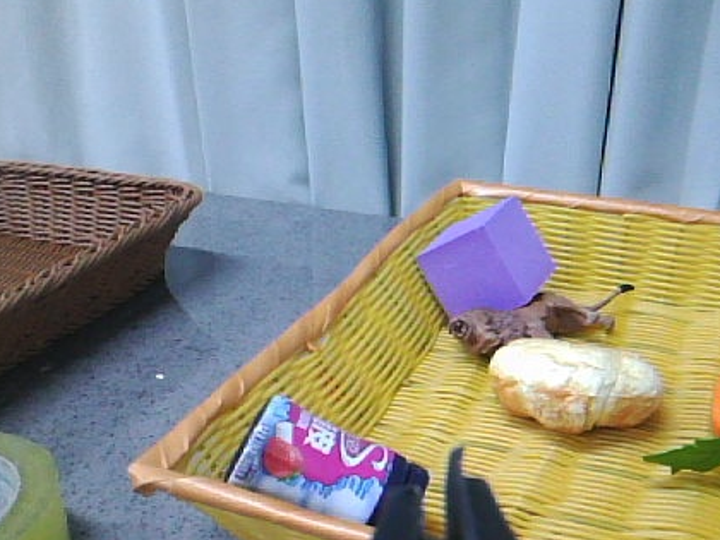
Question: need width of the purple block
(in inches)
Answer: 3.2 in

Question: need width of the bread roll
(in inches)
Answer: 2.0 in

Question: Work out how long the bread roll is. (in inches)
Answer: 3.7 in

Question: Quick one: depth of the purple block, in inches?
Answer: 21.1 in

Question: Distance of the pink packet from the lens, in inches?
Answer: 14.1 in

